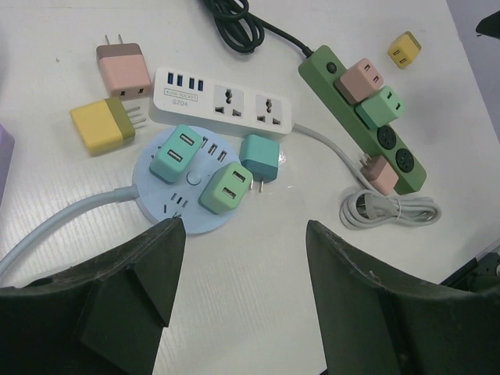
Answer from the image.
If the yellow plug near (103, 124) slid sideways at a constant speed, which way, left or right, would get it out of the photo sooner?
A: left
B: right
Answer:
A
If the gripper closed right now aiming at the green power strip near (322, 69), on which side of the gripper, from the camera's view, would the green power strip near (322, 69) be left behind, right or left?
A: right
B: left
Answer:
A
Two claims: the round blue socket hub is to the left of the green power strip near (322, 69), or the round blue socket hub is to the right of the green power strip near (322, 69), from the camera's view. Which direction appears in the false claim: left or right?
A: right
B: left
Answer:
A
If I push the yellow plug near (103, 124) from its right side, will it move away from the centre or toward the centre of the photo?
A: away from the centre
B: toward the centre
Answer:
A
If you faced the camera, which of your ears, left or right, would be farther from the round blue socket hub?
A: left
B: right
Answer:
A
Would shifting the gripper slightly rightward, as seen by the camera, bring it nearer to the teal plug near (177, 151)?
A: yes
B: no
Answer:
B
